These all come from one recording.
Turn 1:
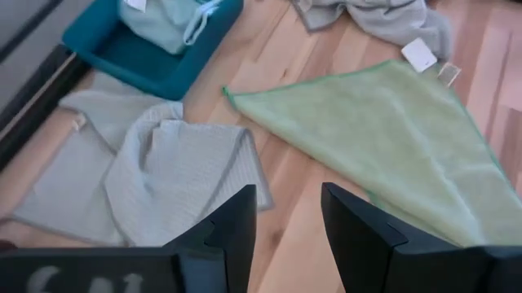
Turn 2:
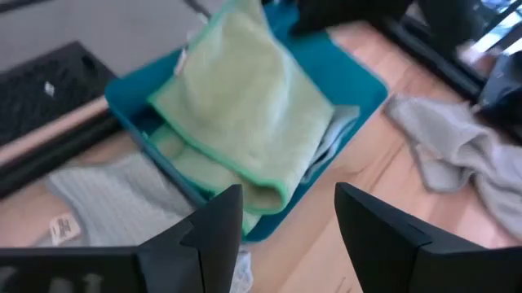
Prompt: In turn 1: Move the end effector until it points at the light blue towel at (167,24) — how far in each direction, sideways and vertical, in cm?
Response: 17.2 cm to the left / 10.2 cm up.

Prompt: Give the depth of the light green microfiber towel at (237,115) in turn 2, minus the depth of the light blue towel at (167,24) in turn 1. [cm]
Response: -19.3 cm.

